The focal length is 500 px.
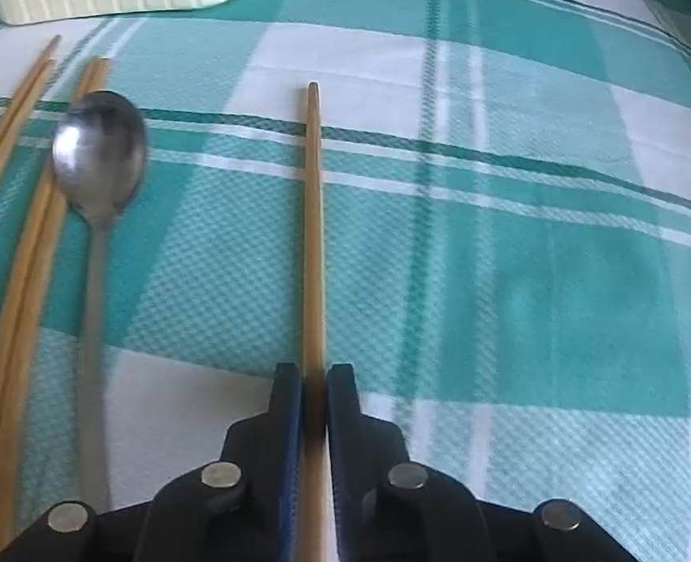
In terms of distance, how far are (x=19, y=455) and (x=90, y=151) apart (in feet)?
0.32

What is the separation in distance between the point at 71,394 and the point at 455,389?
0.351ft

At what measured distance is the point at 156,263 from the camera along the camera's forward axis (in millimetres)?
145

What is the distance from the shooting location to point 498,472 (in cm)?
12.1

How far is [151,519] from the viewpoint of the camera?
2.44 inches

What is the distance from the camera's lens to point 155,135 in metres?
0.17

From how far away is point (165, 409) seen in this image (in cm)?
12.3

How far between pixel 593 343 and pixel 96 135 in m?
0.17

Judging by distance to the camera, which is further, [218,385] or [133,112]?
[133,112]

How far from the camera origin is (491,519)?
2.79 inches

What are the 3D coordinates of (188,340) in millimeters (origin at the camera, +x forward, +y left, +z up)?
(133, 44, -17)

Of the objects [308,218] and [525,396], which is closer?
[525,396]

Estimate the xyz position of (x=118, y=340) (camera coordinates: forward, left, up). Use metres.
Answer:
(0.131, 0.065, -0.018)

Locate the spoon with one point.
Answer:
(100, 165)

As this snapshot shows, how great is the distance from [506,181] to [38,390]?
0.562 ft

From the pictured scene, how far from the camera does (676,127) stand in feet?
0.68

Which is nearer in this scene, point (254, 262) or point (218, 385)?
point (218, 385)

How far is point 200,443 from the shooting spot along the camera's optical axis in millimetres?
119
